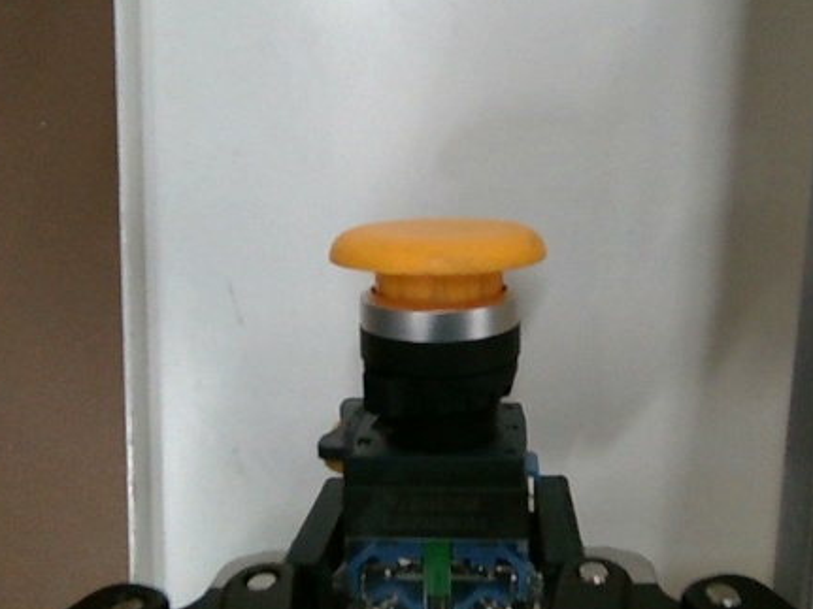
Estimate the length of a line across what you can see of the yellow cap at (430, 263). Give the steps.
Real size: about 3.4 cm
Edge pixels: (338, 263), (529, 263)
Apparent size = 529 - 338 = 191 px
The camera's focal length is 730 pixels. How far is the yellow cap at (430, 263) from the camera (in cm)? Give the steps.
Depth = focal length * real size / apparent size = 730 * 3.4 / 191 = 13.0 cm
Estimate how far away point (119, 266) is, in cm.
39.4
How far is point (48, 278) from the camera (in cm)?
39.3
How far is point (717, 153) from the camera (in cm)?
17.9
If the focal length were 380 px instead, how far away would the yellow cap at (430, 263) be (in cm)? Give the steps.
Depth = focal length * real size / apparent size = 380 * 3.4 / 191 = 6.8 cm
